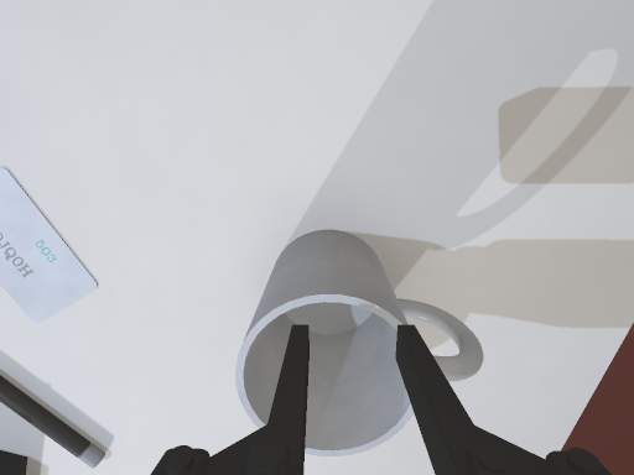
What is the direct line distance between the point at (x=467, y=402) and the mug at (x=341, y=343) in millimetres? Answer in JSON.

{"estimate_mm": 102}

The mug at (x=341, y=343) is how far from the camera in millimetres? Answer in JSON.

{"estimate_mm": 216}

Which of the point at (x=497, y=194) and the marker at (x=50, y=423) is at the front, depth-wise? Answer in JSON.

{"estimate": "point at (x=497, y=194)"}

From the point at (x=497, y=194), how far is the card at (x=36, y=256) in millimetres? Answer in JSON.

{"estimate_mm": 277}

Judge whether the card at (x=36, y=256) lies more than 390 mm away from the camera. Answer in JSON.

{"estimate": false}

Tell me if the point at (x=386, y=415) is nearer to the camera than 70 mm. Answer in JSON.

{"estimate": false}

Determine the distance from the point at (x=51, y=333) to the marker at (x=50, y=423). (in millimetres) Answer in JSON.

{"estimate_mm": 65}

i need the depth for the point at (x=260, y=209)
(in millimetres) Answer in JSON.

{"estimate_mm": 211}

